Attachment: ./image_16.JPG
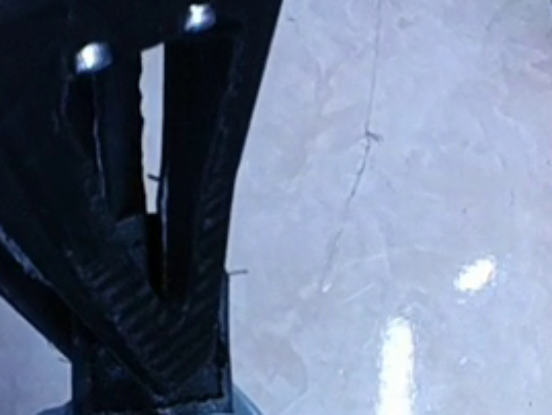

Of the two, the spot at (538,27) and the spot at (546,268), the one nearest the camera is the spot at (546,268).
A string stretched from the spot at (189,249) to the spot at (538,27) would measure 11.0 inches.
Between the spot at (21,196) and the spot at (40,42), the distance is 0.8 inches.
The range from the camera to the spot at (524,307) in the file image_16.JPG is 10.5 inches.
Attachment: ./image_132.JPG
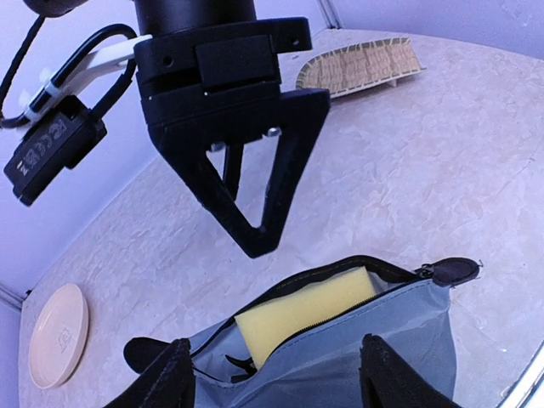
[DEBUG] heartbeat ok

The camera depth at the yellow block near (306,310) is 6.6 inches.
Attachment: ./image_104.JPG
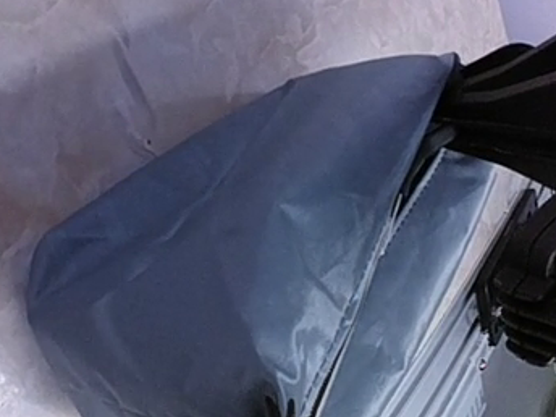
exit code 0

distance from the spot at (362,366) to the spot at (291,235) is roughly 1.8 inches
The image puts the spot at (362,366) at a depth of 5.6 inches.
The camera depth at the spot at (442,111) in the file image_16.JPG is 11.7 inches.
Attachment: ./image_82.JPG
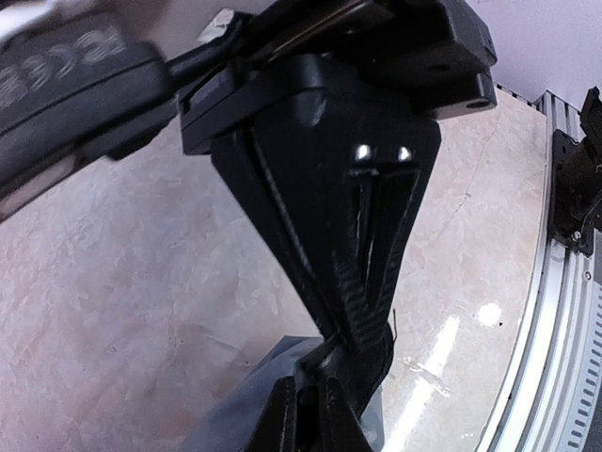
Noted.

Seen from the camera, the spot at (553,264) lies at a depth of 11.0 inches.
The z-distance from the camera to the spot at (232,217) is 11.7 inches.
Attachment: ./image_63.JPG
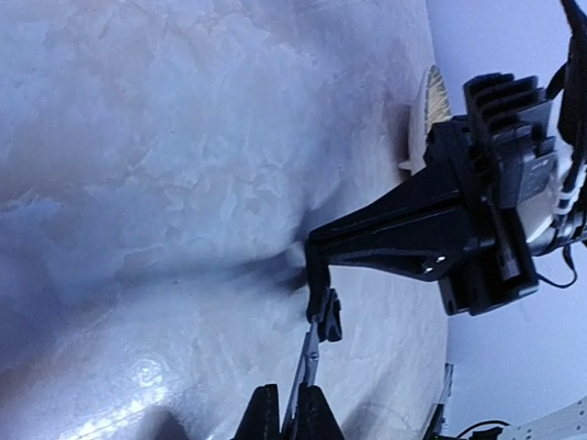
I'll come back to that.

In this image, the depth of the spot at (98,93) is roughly 4.0 inches.
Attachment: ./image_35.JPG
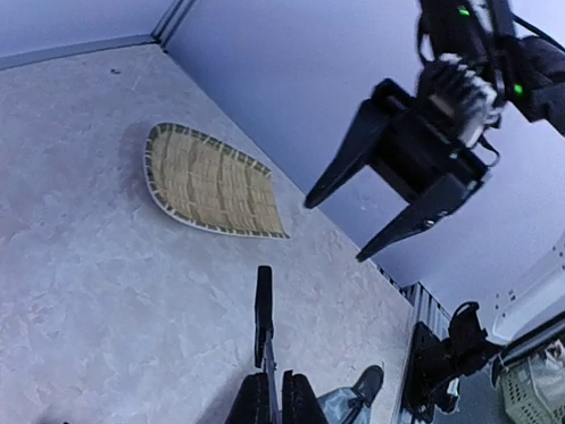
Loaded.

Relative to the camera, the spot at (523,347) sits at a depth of 29.3 inches.
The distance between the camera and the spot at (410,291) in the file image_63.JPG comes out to 15.2 inches.
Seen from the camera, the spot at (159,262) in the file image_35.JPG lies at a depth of 16.6 inches.
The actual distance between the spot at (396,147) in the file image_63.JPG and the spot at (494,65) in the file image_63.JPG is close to 15.5 inches.
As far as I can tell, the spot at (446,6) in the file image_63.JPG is 23.2 inches from the camera.
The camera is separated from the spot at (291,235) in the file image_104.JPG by 4.6 inches.
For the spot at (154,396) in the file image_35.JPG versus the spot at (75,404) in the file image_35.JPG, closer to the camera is the spot at (75,404) in the file image_35.JPG.
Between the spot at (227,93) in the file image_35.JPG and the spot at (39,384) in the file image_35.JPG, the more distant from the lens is the spot at (227,93) in the file image_35.JPG.
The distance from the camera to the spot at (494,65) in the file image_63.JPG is 22.4 inches.
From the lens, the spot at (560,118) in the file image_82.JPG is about 15.7 inches away.
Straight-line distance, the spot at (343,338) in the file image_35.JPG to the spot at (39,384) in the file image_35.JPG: 15.7 inches.
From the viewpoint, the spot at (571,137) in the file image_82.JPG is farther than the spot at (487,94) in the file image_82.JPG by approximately 11.8 inches.
